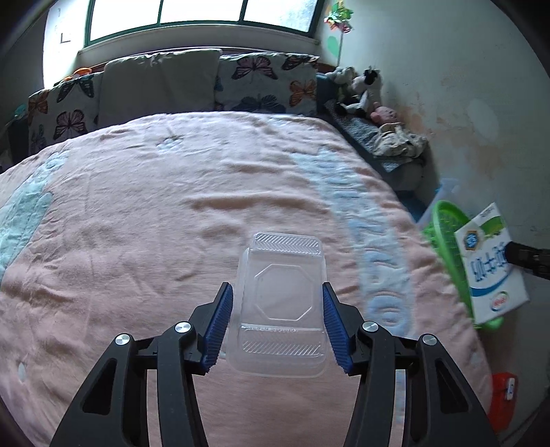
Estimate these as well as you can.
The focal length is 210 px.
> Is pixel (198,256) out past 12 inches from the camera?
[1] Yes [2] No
2
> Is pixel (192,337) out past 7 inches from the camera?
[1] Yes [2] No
2
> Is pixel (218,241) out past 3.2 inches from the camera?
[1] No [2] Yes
2
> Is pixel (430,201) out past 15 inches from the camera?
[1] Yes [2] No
1
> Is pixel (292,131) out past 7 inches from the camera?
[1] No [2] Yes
2
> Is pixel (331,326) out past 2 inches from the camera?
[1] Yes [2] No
1
